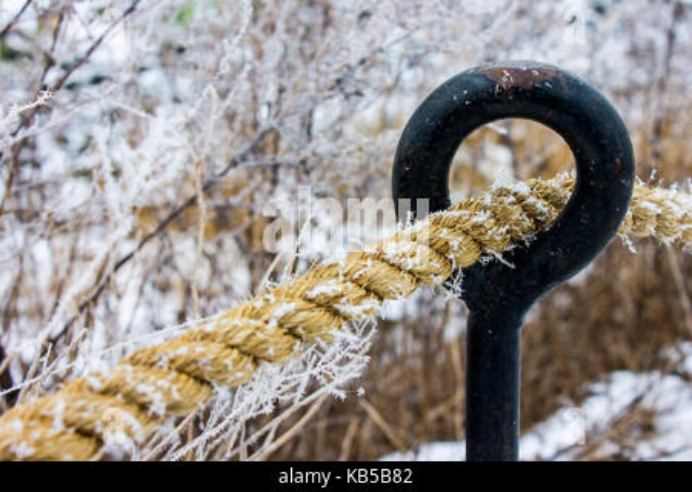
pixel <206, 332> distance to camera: 30.8 cm
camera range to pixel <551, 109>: 34.1 cm
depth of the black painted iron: 36.0 cm
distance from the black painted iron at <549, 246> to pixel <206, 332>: 14.1 cm
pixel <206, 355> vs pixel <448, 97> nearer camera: Pixel <206, 355>
